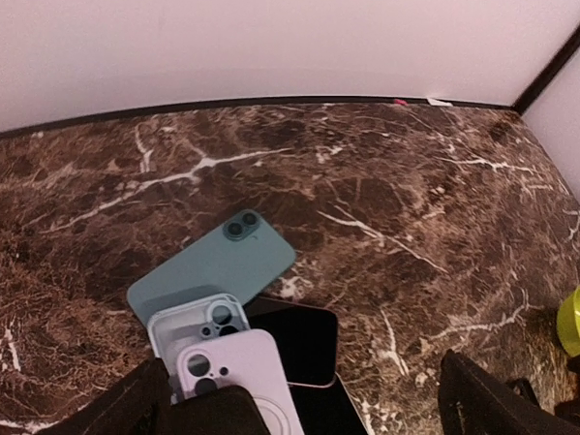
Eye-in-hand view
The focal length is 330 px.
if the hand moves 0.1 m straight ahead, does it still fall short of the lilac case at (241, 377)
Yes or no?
No.
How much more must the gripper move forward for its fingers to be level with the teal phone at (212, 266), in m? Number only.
0.165
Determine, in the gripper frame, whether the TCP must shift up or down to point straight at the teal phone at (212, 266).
down
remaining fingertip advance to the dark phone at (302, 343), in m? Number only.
0.128
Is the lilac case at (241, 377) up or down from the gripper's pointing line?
down
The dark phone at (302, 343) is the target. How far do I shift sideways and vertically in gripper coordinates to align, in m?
right: 0.001, then down: 0.124
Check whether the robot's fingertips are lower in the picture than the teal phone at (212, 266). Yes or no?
Yes.
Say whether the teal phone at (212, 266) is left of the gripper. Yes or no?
Yes.
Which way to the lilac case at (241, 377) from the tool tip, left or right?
left
